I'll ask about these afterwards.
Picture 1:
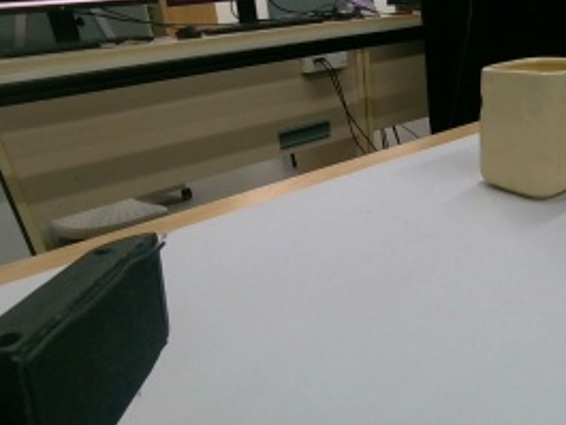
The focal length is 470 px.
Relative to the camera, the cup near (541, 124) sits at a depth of 0.352 meters.
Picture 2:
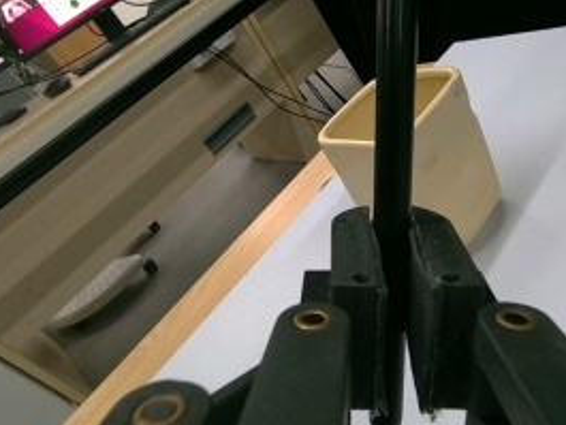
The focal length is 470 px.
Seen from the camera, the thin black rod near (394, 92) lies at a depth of 0.077 meters.
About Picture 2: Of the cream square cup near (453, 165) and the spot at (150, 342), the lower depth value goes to the cream square cup near (453, 165).
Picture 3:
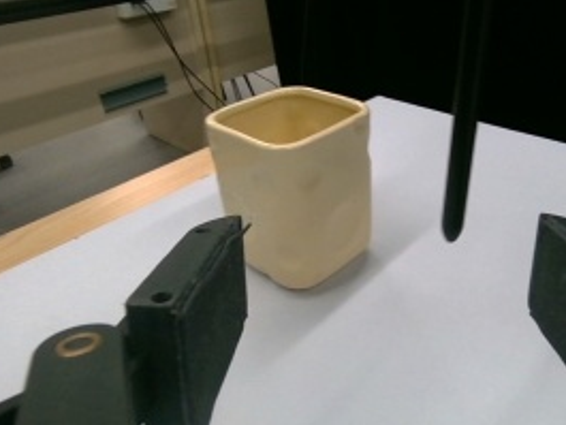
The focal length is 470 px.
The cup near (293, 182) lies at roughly 0.258 meters from the camera.
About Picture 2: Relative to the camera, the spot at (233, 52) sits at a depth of 1.504 meters.
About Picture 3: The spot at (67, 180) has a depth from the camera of 1.839 meters.
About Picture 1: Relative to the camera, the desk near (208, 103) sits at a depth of 1.478 meters.
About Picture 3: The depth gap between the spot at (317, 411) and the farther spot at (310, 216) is 0.038 meters.
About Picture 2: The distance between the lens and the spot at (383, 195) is 0.082 meters.
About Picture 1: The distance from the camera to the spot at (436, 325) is 0.253 meters.
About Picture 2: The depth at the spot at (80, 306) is 1.790 meters.
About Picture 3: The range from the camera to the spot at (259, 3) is 1.599 meters.
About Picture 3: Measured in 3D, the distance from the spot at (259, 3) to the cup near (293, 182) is 1.511 meters.
